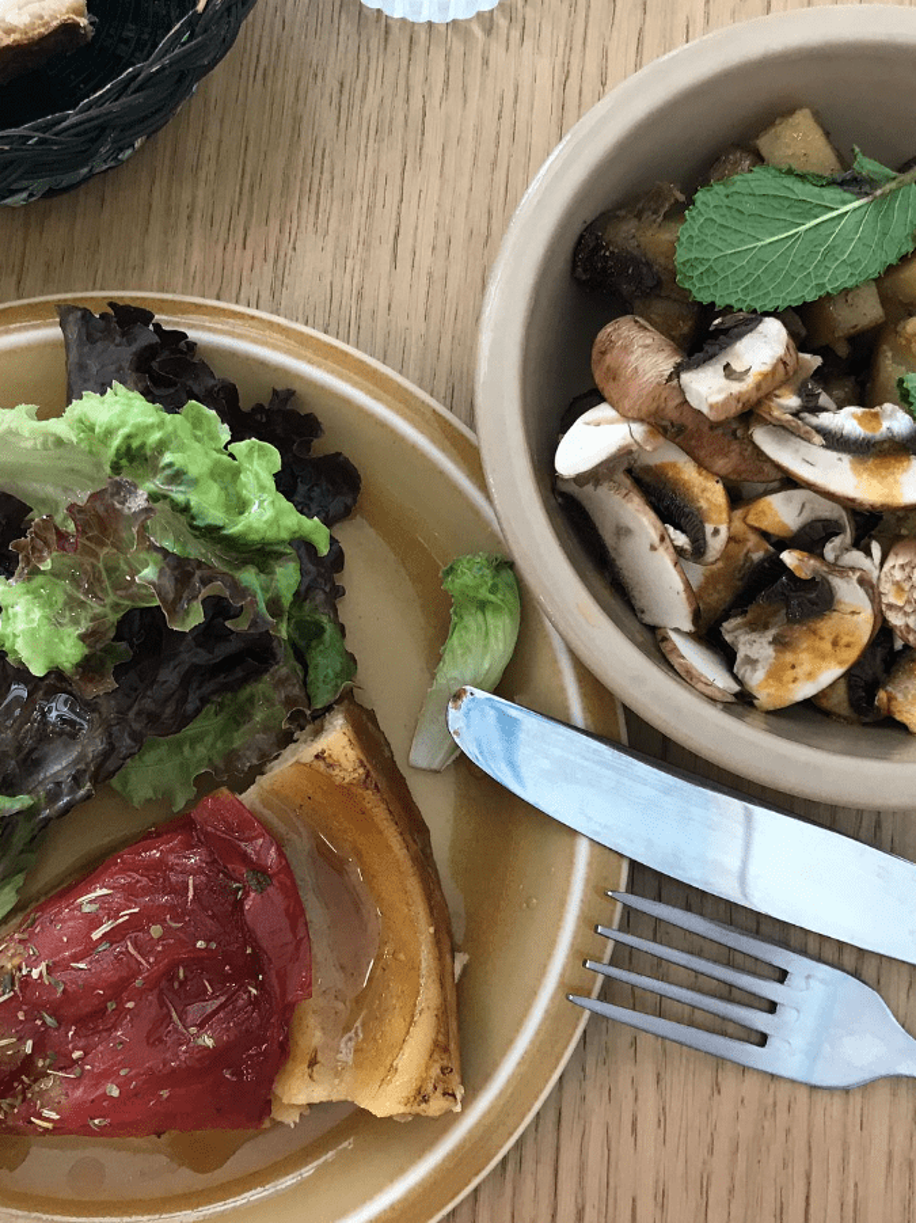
the small lettuce sprout width (real): 1.4cm.
estimated width of the fork tines: 2.8cm.
the fork tines length estimate: 4.6cm.
the golden pastry crust seen at (407, 929) breadth: 3.2cm.
